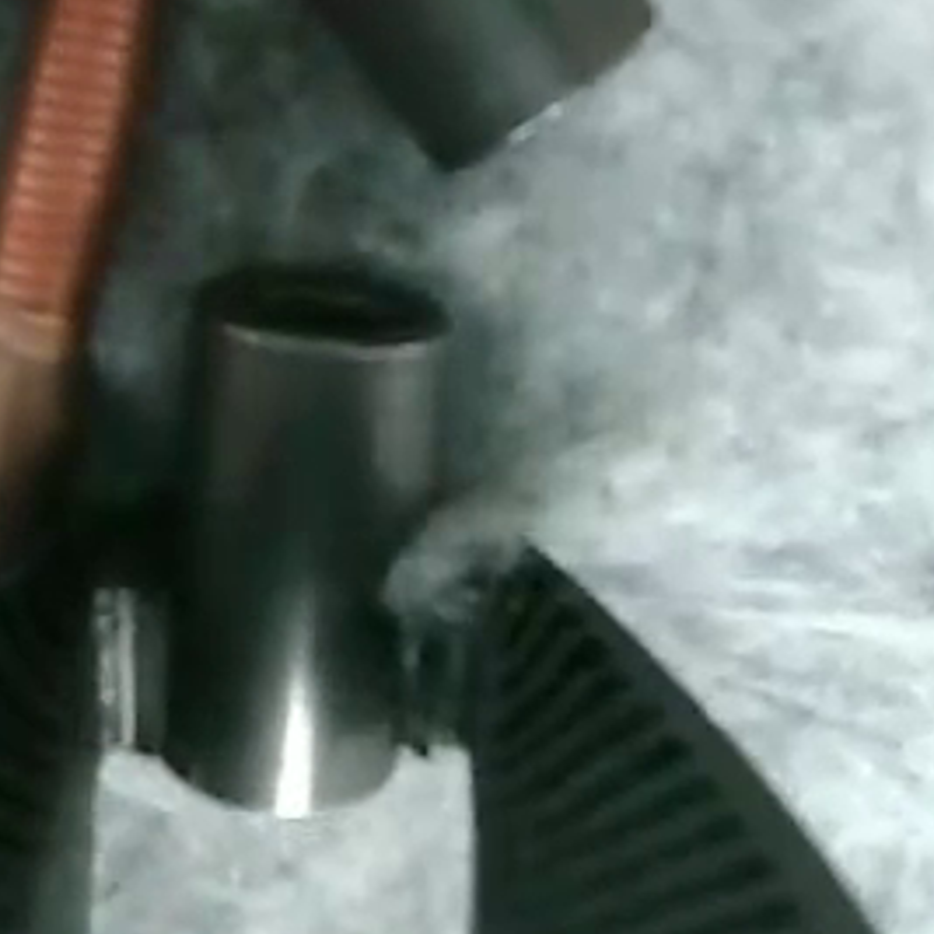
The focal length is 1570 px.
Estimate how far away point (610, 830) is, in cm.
9.1
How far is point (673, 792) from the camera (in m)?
0.092
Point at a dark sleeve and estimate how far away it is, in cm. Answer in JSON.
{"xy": [306, 442], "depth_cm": 10.3}
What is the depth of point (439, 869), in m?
0.129
